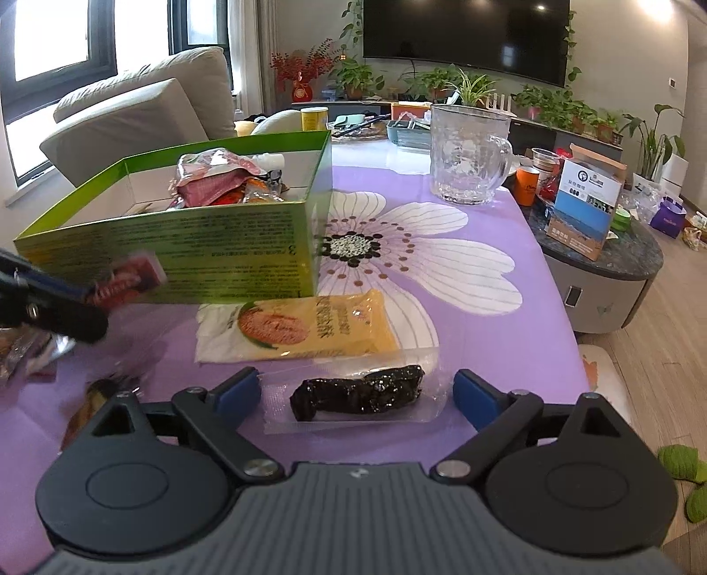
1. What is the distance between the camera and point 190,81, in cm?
53.1
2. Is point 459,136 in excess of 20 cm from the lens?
Yes
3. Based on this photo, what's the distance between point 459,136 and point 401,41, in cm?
224.2
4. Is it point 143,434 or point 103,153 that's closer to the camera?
point 143,434
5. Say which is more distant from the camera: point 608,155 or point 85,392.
point 608,155
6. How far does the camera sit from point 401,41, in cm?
181.4
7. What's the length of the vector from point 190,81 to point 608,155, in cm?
270.4
